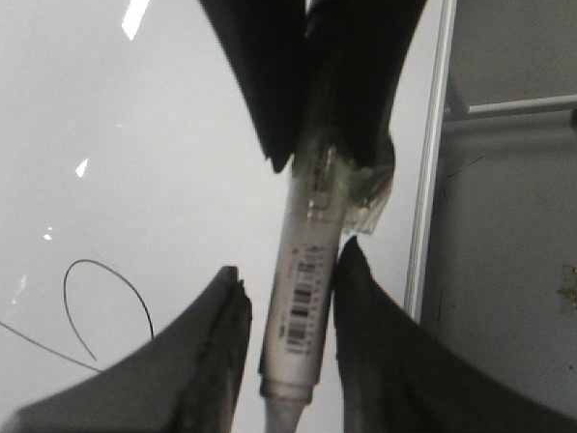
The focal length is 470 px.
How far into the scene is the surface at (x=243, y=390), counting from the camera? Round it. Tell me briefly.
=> 34 centimeters from the camera.
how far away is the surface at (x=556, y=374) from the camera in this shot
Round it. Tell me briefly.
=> Roughly 94 centimeters from the viewpoint.
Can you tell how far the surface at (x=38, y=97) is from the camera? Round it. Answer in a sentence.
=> That's 32 centimeters.
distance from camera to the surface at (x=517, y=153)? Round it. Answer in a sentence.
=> The camera is 115 centimeters from the surface at (x=517, y=153).
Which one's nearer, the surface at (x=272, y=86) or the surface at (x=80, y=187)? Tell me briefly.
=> The surface at (x=272, y=86), it seems.
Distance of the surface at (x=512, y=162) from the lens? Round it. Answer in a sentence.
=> It's 115 centimeters away.
